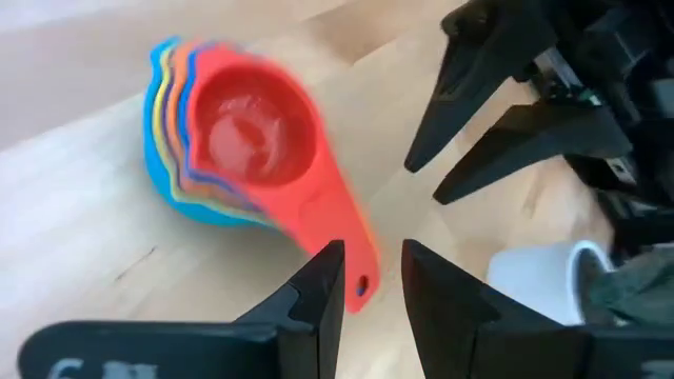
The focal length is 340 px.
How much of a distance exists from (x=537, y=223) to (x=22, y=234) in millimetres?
442

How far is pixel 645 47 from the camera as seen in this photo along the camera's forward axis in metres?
0.14

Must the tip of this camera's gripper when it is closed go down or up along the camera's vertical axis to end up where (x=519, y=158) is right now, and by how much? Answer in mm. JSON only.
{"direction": "up", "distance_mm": 35}

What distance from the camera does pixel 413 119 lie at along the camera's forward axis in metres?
0.31

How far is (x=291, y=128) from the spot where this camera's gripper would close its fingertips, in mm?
85

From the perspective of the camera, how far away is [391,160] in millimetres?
284

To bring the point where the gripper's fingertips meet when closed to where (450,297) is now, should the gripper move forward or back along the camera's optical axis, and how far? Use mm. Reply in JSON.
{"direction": "back", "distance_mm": 41}

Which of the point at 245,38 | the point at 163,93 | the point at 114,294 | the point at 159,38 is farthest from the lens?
the point at 245,38

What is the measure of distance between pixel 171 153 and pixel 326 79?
6.25 inches

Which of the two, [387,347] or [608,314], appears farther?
[608,314]

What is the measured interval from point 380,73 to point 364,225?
175mm

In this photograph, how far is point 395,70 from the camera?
0.31 meters

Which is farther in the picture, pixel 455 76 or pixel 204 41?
pixel 204 41

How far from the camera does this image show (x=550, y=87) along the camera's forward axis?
0.17 m

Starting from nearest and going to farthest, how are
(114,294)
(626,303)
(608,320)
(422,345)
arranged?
(422,345)
(114,294)
(626,303)
(608,320)

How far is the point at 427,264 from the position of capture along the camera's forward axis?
8.5 cm

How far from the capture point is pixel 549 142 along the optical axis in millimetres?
156

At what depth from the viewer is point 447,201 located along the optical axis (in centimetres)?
17.0

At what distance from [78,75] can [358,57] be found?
0.20 m

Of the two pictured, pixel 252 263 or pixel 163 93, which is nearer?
pixel 163 93

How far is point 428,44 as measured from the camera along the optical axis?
35.3 centimetres

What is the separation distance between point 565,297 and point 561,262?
0.092 ft

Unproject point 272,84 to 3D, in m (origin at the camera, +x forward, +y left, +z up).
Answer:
(0.163, 0.033, 0.052)

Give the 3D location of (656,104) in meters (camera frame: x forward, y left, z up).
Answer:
(0.152, -0.142, 0.040)

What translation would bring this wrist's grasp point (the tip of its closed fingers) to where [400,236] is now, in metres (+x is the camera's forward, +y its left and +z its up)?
(0.162, -0.038, -0.015)

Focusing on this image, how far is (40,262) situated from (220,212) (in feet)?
0.26

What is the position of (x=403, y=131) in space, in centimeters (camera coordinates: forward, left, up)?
(30.0, -5.6, 5.5)
